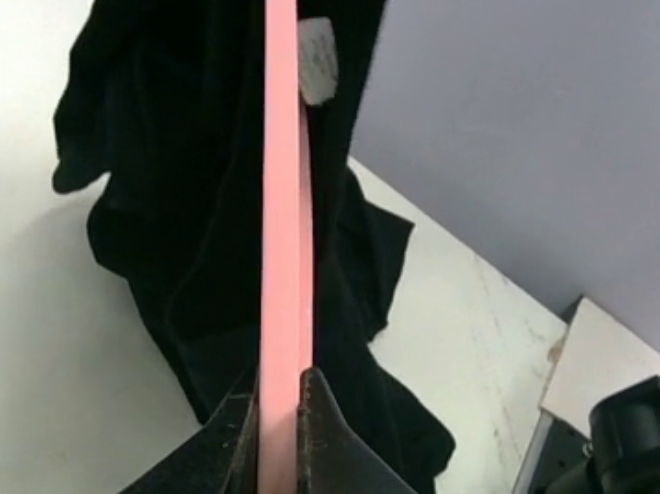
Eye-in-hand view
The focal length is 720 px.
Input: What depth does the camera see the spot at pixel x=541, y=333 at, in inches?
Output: It's 28.7 inches away.
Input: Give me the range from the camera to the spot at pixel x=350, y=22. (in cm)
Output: 21.6 centimeters, roughly.
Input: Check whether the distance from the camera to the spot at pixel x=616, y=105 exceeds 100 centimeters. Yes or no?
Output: no
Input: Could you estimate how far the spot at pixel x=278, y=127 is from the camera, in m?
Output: Estimated at 0.151 meters.
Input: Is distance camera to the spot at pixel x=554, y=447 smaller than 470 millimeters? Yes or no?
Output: no
